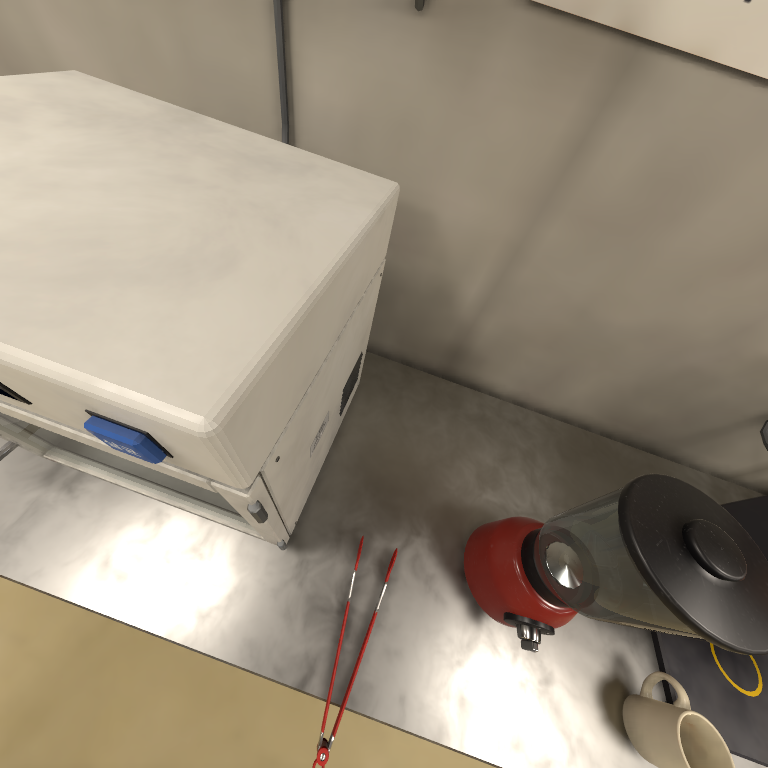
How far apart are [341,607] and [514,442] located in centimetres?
53.9

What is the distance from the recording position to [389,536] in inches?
21.98

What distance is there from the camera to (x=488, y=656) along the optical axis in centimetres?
48.2

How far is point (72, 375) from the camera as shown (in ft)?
0.479

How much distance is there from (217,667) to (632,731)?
3.913ft

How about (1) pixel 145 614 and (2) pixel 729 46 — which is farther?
(1) pixel 145 614

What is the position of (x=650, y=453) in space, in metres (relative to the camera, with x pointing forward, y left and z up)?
(0.847, -0.792, -0.207)

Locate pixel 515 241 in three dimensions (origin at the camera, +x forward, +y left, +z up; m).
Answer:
(0.525, -0.243, 0.263)

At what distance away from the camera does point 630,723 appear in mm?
454

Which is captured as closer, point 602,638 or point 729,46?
point 729,46

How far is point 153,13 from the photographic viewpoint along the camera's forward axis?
432mm

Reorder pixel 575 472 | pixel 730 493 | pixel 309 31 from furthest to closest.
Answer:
pixel 730 493 > pixel 575 472 > pixel 309 31

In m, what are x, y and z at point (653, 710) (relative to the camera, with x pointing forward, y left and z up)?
(0.438, -0.415, -0.503)

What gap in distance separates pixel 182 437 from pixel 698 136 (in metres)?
0.666

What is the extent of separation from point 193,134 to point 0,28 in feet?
1.899

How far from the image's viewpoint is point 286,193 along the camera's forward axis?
0.302 metres

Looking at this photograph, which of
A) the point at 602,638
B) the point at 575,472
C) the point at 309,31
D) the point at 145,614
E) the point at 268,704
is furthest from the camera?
the point at 268,704

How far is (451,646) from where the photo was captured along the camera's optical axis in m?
0.480

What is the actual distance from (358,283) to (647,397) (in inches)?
30.84

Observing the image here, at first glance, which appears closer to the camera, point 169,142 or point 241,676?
point 169,142

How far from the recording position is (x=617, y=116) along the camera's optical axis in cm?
37.9

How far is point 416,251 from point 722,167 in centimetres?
44.3

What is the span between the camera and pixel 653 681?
0.473 m
